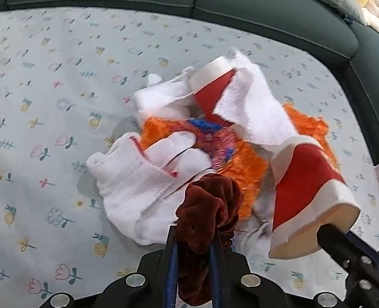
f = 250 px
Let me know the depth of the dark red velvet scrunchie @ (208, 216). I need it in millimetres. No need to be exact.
roughly 107 mm
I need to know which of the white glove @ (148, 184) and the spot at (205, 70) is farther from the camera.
the spot at (205, 70)
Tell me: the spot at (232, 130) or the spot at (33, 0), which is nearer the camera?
the spot at (232, 130)
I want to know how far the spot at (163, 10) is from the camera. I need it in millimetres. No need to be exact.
roughly 731 mm
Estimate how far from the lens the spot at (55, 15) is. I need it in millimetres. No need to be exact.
roughly 359 mm
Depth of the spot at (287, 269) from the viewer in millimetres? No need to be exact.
roughly 219 mm
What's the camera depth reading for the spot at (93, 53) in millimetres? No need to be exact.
roughly 321 mm
